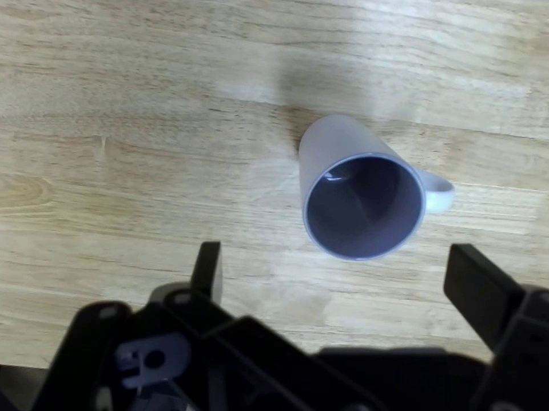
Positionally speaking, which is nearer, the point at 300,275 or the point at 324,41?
the point at 324,41

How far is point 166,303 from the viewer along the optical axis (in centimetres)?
11.2

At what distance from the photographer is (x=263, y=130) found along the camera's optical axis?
0.394 meters

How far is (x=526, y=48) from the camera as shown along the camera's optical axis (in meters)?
0.369

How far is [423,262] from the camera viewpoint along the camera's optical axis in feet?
1.535

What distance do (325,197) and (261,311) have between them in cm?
18.4

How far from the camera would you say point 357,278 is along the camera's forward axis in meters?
0.477

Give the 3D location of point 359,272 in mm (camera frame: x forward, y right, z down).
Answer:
(472, 95, 74)

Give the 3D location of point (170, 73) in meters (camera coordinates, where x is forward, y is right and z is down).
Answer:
(0.369, -0.093, -0.117)

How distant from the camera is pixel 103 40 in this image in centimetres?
35.5

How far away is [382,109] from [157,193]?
23.3 cm

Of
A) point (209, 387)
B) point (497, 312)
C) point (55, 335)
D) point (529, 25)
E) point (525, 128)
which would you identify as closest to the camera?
point (209, 387)

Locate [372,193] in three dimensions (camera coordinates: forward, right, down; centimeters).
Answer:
(37.3, 8.6, -1.1)

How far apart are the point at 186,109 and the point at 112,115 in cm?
6.9

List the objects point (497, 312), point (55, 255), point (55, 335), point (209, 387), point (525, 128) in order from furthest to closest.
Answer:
point (55, 335), point (55, 255), point (525, 128), point (497, 312), point (209, 387)

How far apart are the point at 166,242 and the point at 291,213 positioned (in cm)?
13.8

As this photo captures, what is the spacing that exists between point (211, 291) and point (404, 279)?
392 mm

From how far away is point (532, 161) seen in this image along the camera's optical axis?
16.39 inches

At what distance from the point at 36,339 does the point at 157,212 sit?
247 millimetres

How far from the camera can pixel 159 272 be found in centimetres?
46.5

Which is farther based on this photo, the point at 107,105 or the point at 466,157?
the point at 466,157

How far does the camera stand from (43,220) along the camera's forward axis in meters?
0.431
